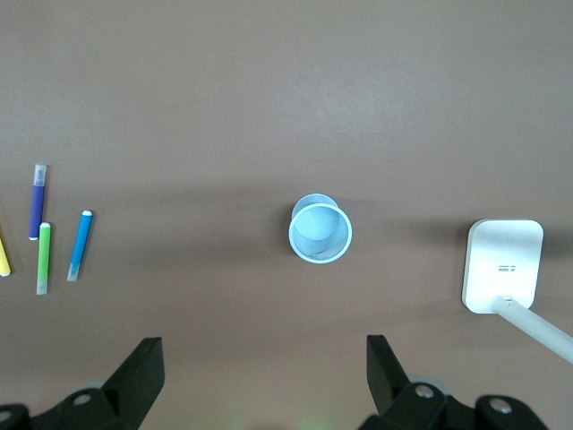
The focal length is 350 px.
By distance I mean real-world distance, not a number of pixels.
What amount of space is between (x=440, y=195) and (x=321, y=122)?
0.233 meters

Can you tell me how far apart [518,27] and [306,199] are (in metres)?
0.416

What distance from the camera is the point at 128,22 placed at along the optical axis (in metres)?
0.530

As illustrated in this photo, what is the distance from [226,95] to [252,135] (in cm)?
7.5

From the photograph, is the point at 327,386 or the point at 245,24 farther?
the point at 327,386

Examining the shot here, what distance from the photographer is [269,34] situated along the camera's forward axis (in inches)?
20.89

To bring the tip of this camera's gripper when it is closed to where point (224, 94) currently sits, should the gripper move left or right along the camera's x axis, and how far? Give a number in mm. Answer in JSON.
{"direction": "left", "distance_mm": 91}

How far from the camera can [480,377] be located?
649 millimetres

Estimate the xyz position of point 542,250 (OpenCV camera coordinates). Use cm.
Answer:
(44.0, 5.9, 59.5)

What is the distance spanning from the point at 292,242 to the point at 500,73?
1.372 feet

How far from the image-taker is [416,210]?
1.917 ft

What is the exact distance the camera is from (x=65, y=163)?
57.6 cm

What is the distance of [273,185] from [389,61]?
26.6 cm

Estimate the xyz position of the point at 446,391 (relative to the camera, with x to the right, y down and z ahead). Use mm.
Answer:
(302, 335, 656)

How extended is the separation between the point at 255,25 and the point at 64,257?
1.677 ft

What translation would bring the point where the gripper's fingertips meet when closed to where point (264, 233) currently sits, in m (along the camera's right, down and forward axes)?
(-0.030, -0.031, 0.433)

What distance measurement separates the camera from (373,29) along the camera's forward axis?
0.526 metres

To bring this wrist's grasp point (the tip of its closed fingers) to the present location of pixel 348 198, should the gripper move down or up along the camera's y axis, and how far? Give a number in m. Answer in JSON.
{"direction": "up", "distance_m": 0.090}

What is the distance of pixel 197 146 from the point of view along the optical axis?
1.862 ft

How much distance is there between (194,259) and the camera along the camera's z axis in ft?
1.996

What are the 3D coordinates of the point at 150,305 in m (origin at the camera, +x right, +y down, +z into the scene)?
(-0.251, 0.163, 0.628)

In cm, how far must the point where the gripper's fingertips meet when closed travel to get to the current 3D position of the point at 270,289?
46.0

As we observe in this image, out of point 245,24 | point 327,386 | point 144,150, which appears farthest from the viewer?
point 327,386

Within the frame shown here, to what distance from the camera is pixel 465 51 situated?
53.1 centimetres

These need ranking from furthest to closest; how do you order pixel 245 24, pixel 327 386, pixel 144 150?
pixel 327 386 → pixel 144 150 → pixel 245 24

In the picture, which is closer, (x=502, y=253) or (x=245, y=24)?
(x=245, y=24)

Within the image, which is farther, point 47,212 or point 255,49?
point 47,212
